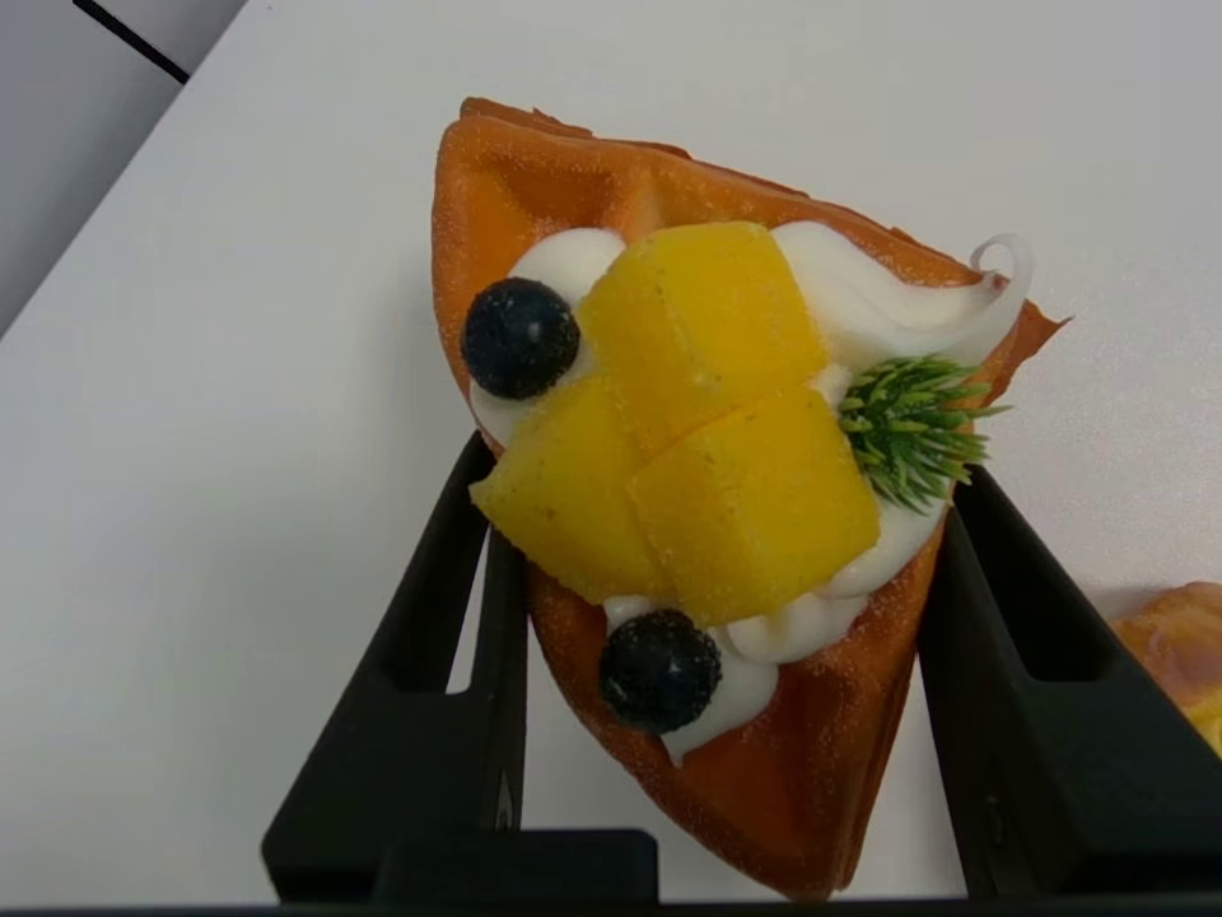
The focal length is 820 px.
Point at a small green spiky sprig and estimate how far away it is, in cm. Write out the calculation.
Position in the image: (905, 415)
Edge pixels: (878, 364), (963, 482)
Size in the image = sqrt((963 - 878)**2 + (482 - 364)**2) = 145 px
Real size ~ 1.7 cm
Distance from the camera = focal length * real size / size in the image = 820 * 1.7 / 145 = 9.6 cm
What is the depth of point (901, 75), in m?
0.177
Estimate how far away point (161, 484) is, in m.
0.198
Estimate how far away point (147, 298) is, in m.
0.203
